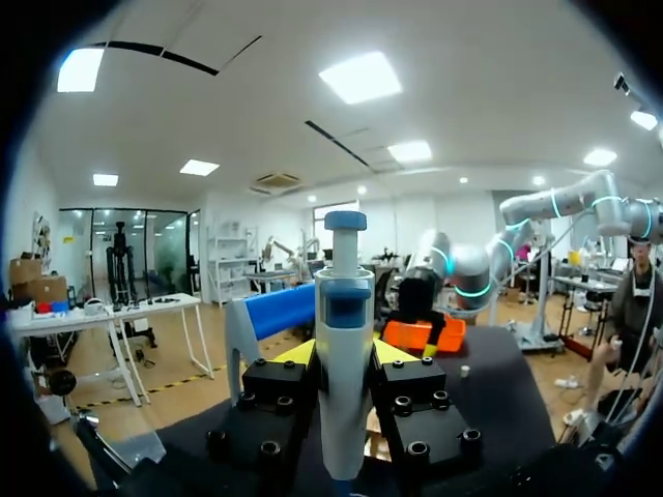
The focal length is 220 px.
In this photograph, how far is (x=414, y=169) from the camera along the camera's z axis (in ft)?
12.198

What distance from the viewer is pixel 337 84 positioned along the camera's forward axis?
1.513m

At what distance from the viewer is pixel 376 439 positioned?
10.50 inches

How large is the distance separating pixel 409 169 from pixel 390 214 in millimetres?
1968

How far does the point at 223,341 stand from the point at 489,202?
6.112 metres

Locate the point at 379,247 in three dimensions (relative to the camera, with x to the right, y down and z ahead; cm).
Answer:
(99.2, -29.1, 583.4)

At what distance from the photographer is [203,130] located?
1955mm

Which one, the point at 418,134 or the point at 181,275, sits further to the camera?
the point at 181,275

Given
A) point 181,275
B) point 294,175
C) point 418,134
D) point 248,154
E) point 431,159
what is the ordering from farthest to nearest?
point 181,275 > point 294,175 > point 431,159 > point 248,154 > point 418,134

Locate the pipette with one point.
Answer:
(346, 352)

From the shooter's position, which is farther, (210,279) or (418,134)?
(210,279)

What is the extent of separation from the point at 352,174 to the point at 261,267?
9.924 feet

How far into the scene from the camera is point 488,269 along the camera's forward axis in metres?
0.441

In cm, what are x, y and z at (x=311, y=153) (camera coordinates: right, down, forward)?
(-48.5, -163.2, 311.6)

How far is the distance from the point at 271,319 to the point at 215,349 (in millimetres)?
2419

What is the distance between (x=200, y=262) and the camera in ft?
14.024

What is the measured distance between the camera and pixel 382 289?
1.870 meters

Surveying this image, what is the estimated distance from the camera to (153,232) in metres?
3.941
